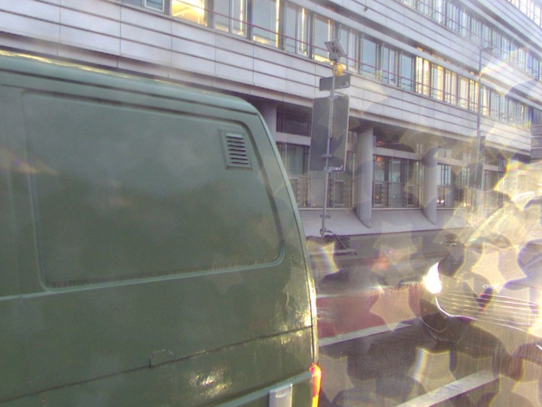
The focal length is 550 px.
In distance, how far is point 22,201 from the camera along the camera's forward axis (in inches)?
47.8

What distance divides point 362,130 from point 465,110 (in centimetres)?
802

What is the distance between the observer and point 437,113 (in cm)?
2513

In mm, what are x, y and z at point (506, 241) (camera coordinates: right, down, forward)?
(2600, 407, 6541)

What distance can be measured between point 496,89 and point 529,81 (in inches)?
221

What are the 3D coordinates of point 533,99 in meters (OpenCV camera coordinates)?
(15.87, -6.09, 35.87)

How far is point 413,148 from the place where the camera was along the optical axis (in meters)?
26.6

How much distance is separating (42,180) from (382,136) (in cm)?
2369

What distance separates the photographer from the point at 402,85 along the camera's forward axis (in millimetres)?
22476

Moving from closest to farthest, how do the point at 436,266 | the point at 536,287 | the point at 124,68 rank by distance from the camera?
the point at 124,68 → the point at 536,287 → the point at 436,266

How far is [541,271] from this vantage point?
5275 mm

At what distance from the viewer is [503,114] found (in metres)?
32.3

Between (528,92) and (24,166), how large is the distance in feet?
126

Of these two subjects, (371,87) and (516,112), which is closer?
(371,87)

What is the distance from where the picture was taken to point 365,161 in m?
21.8

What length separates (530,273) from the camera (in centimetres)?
525

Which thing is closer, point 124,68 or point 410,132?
point 124,68

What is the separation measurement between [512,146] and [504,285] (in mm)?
30515

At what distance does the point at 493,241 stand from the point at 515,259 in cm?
116

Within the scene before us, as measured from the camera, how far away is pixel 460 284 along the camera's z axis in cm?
552

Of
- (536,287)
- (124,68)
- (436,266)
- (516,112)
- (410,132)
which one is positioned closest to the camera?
(124,68)

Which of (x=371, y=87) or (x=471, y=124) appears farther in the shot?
(x=471, y=124)

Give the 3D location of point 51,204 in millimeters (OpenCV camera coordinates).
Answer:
(-605, 1, 1460)
